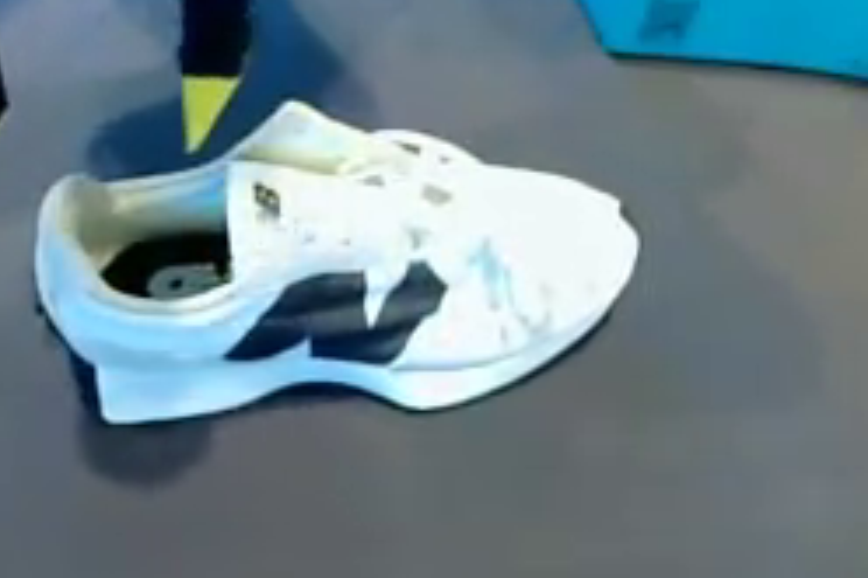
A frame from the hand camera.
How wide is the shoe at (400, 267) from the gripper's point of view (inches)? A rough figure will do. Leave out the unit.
5
